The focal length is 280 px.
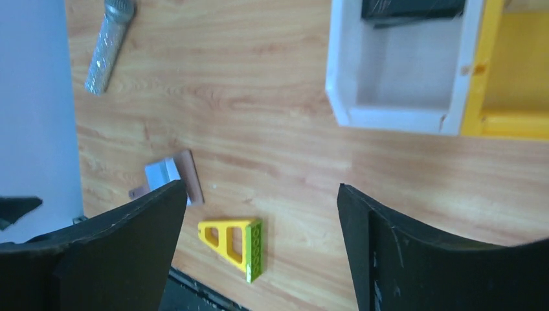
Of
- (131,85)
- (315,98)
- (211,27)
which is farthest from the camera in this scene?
(131,85)

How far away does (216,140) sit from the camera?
478 mm

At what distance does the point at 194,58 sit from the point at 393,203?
15.21 inches

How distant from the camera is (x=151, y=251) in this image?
0.11 m

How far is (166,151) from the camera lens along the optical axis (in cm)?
55.6

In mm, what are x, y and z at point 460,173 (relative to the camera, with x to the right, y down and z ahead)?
(201, 21, 293)

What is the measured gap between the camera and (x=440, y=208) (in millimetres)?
308

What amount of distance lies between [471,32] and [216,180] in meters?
0.40

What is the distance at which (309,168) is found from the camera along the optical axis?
389mm

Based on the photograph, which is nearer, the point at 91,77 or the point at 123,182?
the point at 91,77

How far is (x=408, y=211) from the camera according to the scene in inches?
12.83

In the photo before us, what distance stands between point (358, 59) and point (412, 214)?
0.631 ft

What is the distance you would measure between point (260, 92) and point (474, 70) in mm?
268

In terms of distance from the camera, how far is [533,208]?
265 millimetres

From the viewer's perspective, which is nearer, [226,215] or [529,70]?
[529,70]

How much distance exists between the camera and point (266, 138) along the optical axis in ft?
1.38

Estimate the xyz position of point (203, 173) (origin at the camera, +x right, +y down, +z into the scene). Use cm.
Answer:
(-12.4, 3.6, 50.7)
